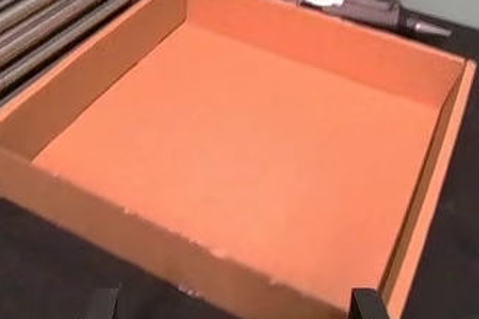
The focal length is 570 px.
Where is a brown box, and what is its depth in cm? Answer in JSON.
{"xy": [248, 144], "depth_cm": 32.6}
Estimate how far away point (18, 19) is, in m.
0.28
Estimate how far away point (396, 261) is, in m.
0.25
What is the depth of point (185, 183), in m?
0.30
